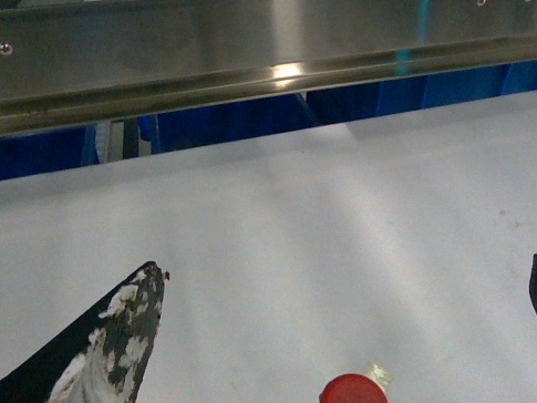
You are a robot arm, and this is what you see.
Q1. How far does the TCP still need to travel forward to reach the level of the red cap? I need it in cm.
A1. Estimated 6.2 centimetres.

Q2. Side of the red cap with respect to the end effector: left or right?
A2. That's right.

